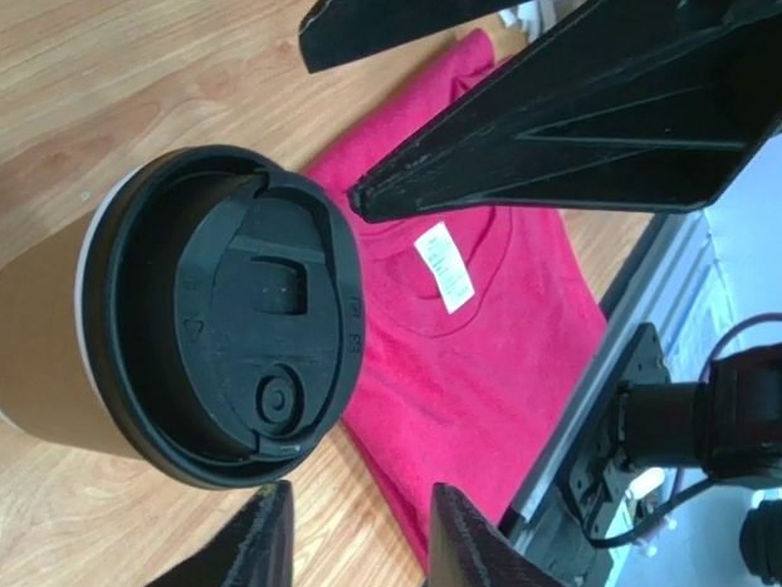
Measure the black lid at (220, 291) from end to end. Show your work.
Physical size: about 8.6 cm
Edges: (206, 147), (240, 485)
Apparent size = sqrt((240 - 206)^2 + (485 - 147)^2) = 340 px
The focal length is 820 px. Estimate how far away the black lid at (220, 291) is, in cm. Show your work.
Depth = focal length * physical size / apparent size = 820 * 8.6 / 340 = 20.7 cm
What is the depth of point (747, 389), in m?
0.52
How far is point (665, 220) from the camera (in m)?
0.73
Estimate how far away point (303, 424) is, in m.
0.22
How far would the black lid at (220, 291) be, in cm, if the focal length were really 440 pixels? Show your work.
Depth = focal length * physical size / apparent size = 440 * 8.6 / 340 = 11.1 cm
